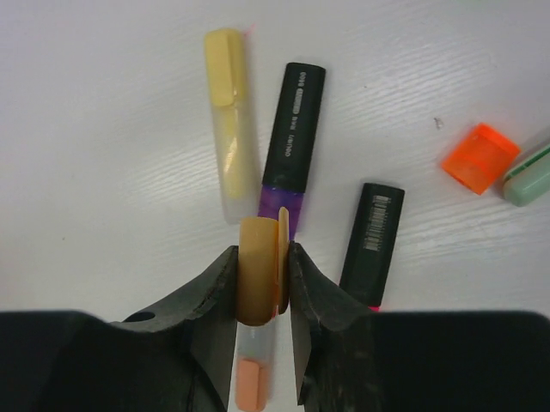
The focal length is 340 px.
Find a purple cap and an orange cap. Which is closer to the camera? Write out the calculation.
Purple cap: at (273, 197), depth ≈ 20.4 cm
Orange cap: at (482, 158), depth ≈ 17.6 cm
Depths: 17.6 < 20.4
Answer: orange cap
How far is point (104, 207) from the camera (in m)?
0.250
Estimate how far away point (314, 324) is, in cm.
6.7
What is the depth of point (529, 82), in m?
0.176
